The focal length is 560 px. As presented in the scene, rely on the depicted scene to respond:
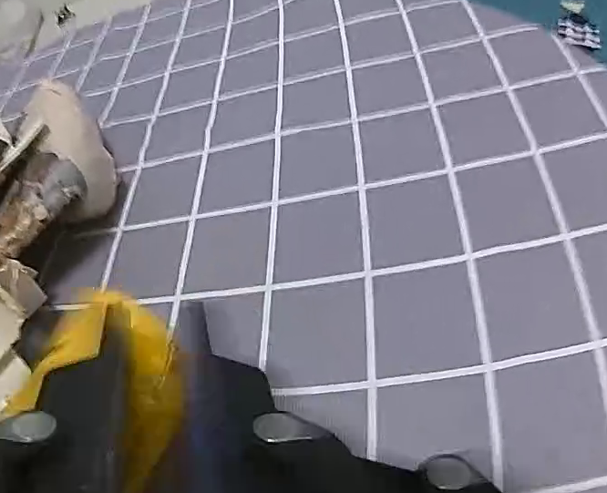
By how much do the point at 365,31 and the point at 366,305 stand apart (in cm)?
15.6

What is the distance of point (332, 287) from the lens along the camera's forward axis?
0.183 metres

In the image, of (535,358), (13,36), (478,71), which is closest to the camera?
(535,358)

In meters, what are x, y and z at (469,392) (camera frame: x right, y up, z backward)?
(0.048, -0.040, -0.149)

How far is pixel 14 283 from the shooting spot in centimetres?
16.7

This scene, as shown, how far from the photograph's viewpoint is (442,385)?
6.01 inches

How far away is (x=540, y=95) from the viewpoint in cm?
20.9

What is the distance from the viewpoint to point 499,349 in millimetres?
154

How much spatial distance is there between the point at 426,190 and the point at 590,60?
101mm

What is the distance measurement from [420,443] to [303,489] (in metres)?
0.081

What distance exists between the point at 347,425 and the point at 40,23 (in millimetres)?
1462

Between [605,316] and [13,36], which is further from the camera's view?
[13,36]

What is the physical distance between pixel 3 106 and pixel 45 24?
3.793 ft

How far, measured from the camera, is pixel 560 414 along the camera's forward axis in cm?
13.7

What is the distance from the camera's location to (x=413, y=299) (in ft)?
0.565

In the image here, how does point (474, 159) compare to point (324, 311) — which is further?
point (474, 159)

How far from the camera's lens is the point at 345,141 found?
8.82 inches

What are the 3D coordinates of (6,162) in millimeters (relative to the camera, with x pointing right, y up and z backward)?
(-124, 34, -211)

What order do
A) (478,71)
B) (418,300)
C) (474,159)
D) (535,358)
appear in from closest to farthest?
(535,358) < (418,300) < (474,159) < (478,71)

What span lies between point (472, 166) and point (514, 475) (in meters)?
0.109

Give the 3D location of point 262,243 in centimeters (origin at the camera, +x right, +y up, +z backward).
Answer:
(-1.5, 0.1, -20.2)

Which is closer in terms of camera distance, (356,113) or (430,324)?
(430,324)

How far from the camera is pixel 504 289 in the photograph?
0.165 metres
